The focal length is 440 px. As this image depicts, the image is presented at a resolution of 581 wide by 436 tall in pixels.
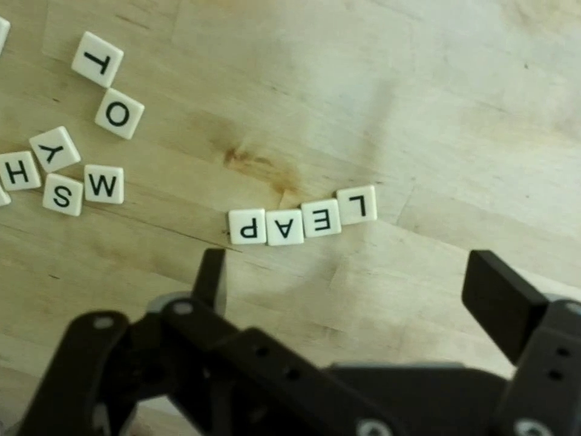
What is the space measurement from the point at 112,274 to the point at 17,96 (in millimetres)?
102

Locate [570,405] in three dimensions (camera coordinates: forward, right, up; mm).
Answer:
(77, 46, -31)

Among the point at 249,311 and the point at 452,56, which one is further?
the point at 249,311

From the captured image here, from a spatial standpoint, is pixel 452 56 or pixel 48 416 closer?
pixel 48 416

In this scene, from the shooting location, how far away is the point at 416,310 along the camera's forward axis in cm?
25.5

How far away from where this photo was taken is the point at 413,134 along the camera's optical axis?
22.1 cm

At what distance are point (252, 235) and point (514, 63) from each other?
0.147 meters

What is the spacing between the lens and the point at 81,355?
0.092 meters

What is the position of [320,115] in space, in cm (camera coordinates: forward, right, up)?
(21.6, 1.4, 4.9)

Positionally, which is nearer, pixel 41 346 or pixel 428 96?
pixel 428 96

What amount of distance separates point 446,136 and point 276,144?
0.083m

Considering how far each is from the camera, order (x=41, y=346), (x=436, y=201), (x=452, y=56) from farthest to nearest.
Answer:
1. (x=41, y=346)
2. (x=436, y=201)
3. (x=452, y=56)

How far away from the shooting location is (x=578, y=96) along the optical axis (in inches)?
8.57

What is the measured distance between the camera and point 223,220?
0.762 ft

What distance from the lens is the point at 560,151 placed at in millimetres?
227

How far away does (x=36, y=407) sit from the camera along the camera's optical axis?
3.08 inches

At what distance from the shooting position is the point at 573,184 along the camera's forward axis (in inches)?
9.17

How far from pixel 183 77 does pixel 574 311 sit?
17.5 centimetres

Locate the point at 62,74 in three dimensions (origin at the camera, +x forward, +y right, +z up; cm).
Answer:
(20.3, -10.8, 6.8)

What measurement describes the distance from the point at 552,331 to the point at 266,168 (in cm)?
14.8

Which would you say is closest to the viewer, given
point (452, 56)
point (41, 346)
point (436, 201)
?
point (452, 56)

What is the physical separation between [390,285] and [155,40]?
17.4 centimetres

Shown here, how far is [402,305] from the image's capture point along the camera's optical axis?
25.4 centimetres
